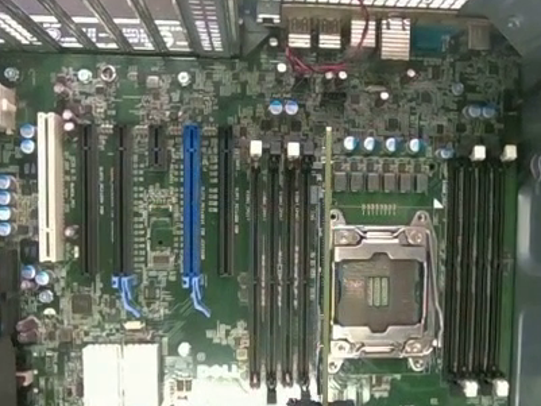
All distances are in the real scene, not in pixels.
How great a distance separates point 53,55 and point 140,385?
204 millimetres

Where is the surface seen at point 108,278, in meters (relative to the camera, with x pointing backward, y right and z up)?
(-0.327, -0.099, -0.047)

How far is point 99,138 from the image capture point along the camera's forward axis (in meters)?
0.329

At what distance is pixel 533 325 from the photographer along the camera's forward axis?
0.313m

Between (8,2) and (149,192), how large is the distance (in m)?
0.121

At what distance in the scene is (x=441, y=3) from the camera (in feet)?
0.953

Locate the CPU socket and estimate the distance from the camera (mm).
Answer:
(382, 292), 329 mm

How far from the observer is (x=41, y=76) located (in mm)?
330

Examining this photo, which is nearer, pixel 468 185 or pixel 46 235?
pixel 46 235

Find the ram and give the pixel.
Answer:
[327,258]

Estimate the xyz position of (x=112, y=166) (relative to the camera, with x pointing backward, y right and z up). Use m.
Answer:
(-0.328, -0.094, 0.021)

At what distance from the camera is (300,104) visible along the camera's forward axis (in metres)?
0.334

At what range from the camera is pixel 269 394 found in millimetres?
324

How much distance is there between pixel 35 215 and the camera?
0.326 m

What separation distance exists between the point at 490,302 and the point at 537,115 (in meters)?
0.120

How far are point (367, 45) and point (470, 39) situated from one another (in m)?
0.063

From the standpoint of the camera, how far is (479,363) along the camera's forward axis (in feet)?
1.079
